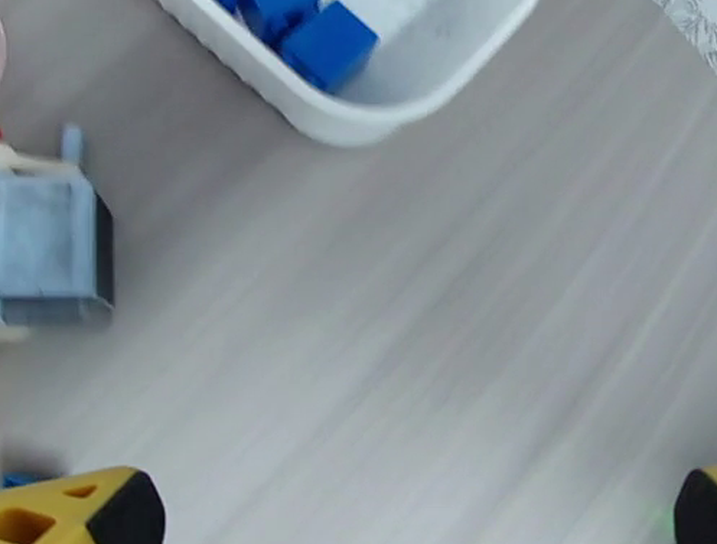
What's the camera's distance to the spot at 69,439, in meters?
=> Approximately 0.247 m.
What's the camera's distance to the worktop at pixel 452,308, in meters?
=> Approximately 0.301 m.
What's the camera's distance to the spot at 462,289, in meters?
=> Approximately 0.304 m.
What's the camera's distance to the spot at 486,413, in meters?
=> Approximately 0.296 m.
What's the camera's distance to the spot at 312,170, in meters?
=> Approximately 0.296 m.
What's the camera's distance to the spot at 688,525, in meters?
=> Approximately 0.087 m.
